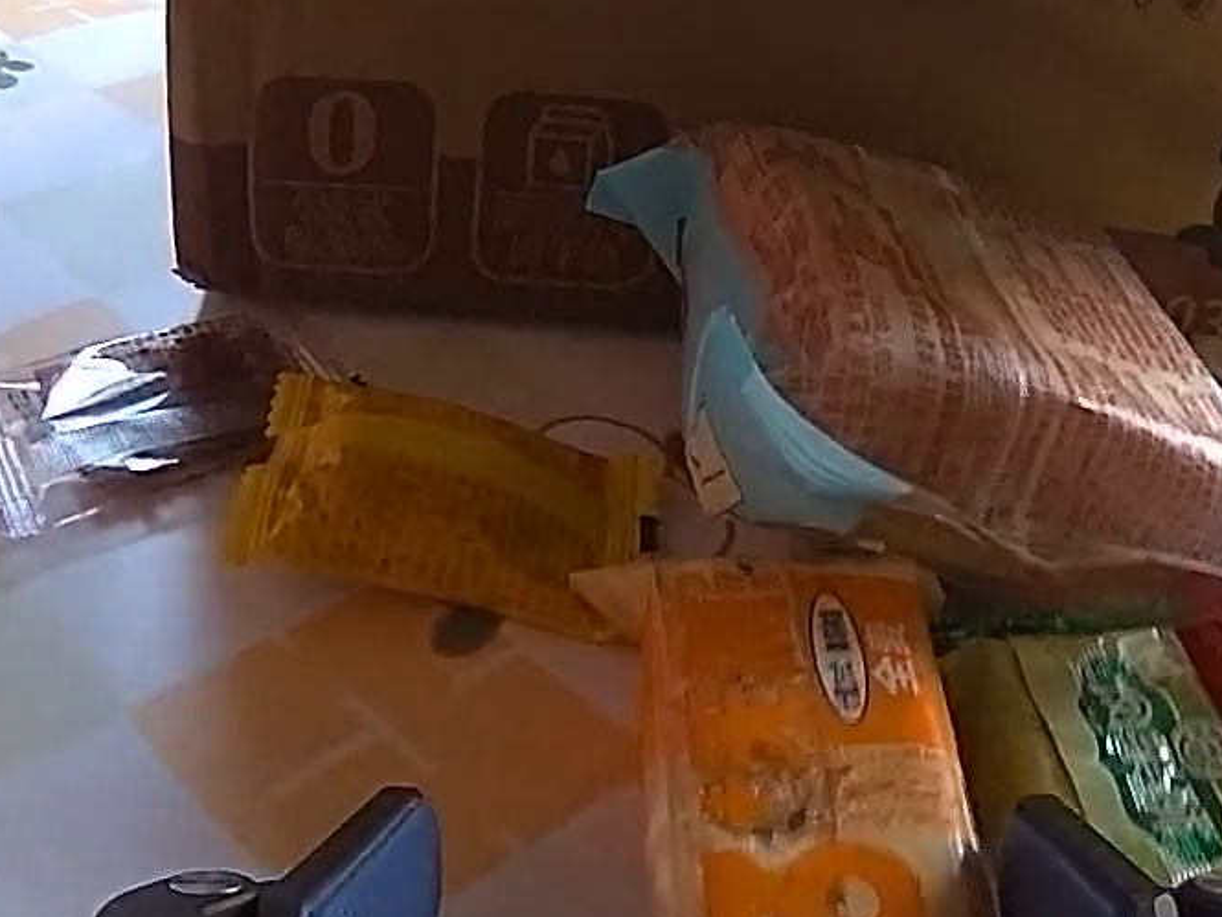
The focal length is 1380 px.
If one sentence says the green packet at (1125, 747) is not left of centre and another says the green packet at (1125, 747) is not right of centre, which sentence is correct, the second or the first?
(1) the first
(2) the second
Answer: 1
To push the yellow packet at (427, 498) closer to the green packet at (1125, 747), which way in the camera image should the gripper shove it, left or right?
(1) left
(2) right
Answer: 2
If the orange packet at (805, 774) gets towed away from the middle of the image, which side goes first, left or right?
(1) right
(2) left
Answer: 1
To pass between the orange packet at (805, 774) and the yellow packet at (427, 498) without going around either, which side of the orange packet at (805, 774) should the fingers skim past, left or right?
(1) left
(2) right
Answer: 1
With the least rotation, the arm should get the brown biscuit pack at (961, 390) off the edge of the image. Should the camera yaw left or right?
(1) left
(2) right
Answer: 1
